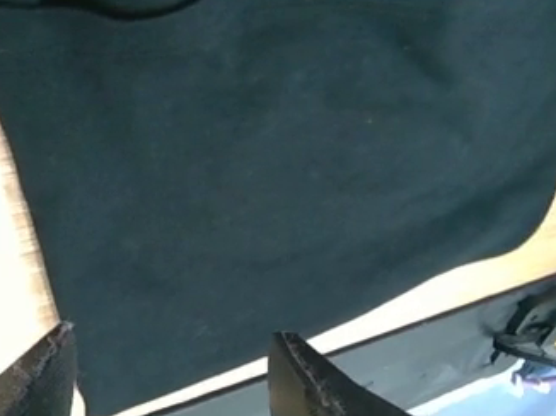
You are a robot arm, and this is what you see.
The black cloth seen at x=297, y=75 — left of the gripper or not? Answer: No
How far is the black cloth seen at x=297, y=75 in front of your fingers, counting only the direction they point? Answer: About 3.9 in along the axis.
